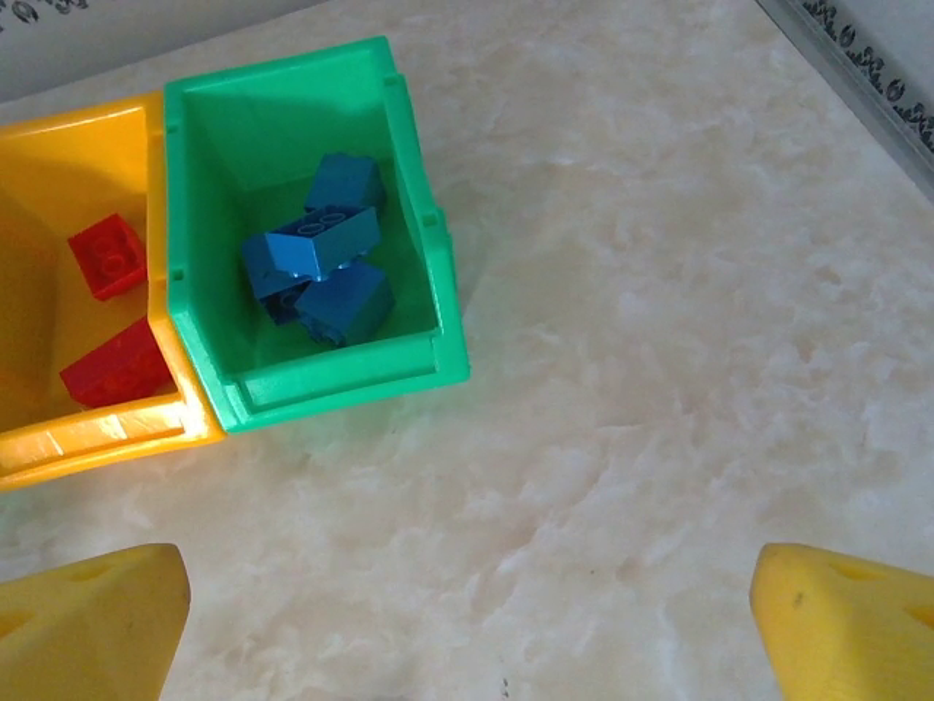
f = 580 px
| foreground pick, the bigger blue brick @ x=332, y=234 vs the orange bin | bigger blue brick |
| the blue lego @ x=348, y=181 grip opening (centimetres) | 4 |
